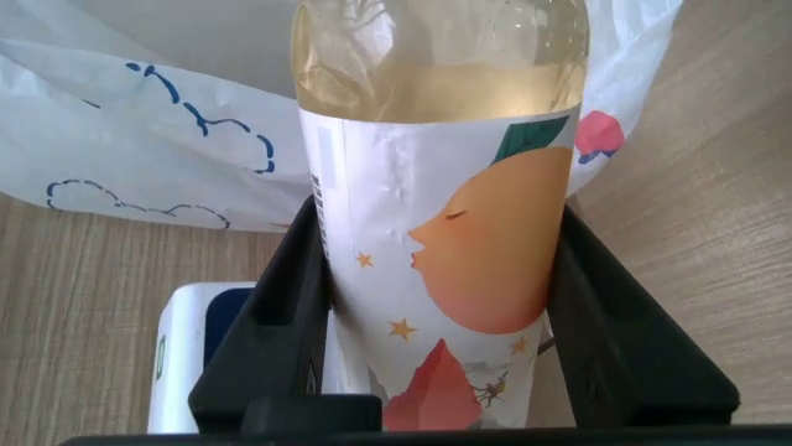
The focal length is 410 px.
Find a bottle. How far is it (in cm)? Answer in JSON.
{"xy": [438, 81], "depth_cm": 6.9}
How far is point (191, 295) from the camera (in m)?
0.152
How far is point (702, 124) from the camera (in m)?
0.343
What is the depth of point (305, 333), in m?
0.077
